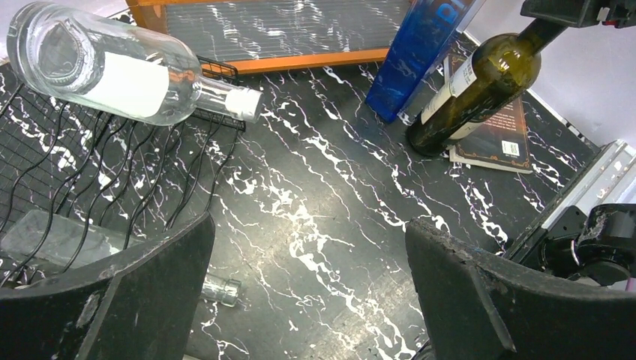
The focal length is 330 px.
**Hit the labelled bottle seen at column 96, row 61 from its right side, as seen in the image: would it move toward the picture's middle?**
no

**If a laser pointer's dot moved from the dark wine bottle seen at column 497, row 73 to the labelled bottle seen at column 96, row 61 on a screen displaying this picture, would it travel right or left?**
left

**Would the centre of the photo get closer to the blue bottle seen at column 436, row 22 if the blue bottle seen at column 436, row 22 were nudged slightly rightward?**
no

